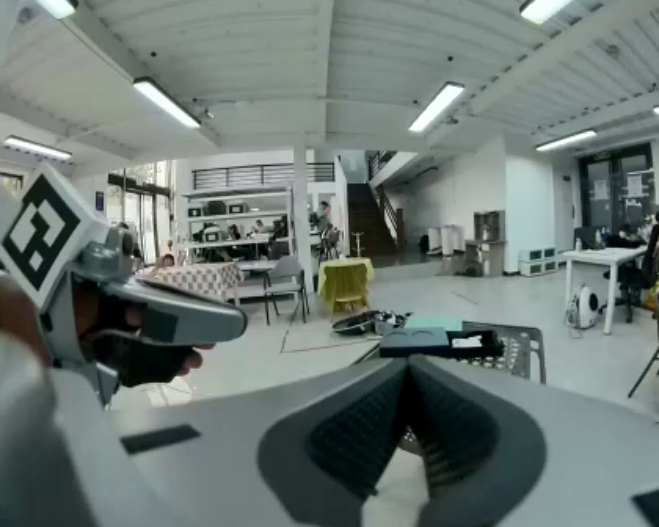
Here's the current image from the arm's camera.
box position in the image: (436,341)
measured distance the point at (476,250) to the table at (520,348): 4.1 metres
